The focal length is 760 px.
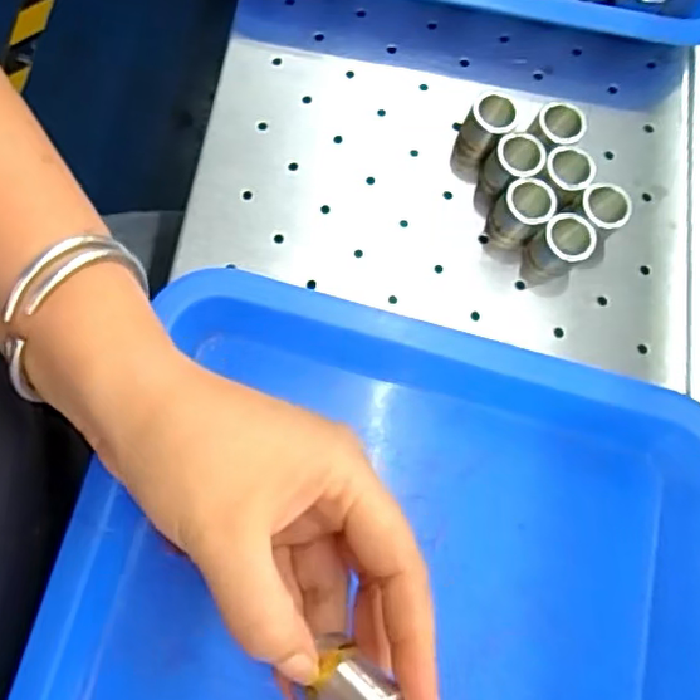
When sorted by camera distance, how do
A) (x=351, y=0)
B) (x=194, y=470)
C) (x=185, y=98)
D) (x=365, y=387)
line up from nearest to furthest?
(x=194, y=470) → (x=365, y=387) → (x=351, y=0) → (x=185, y=98)

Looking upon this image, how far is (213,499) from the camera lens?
9.07 inches

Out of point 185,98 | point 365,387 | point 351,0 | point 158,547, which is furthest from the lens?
point 185,98

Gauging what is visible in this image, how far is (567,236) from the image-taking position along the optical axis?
358 millimetres

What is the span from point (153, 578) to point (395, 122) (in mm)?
245

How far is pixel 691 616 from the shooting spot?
1.064 ft

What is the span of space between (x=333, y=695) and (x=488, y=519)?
12.9cm

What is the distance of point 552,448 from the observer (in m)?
0.353

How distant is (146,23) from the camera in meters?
1.131

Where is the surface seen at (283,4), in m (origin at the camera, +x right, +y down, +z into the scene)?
(-0.037, -0.192, 0.397)

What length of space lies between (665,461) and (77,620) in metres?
0.247

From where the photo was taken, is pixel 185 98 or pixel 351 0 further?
pixel 185 98

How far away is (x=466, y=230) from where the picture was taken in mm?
384

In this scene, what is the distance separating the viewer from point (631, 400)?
0.341 metres

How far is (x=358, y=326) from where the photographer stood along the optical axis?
0.334m

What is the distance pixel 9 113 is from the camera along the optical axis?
28.1 cm

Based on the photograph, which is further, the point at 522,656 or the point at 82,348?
the point at 522,656

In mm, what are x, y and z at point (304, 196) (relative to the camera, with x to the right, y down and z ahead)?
(-23, -78, 375)

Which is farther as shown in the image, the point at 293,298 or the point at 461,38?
the point at 461,38

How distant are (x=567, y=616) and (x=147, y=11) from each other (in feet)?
3.618

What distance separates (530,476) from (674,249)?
0.138m

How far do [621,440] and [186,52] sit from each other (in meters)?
1.022

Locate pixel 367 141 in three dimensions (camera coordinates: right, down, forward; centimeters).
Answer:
(0.9, -10.9, 38.5)
